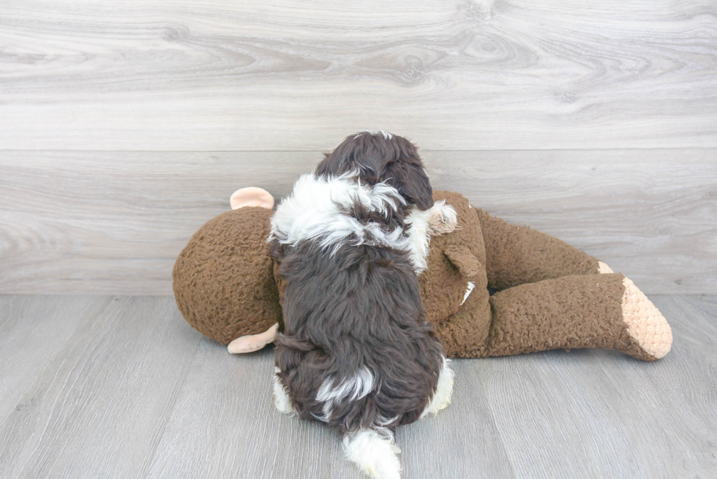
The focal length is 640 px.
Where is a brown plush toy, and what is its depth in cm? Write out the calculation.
Position in the image: (448, 287)
Opposite edges: (177, 268), (656, 308)
Apparent size = sqrt((656 - 177)^2 + (308 - 268)^2) = 481 px
Real size ≈ 47.0 cm
Depth = focal length * real size / apparent size = 640 * 47.0 / 481 = 62.5 cm
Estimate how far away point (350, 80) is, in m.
0.673
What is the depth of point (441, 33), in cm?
66.1
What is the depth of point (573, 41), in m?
0.665
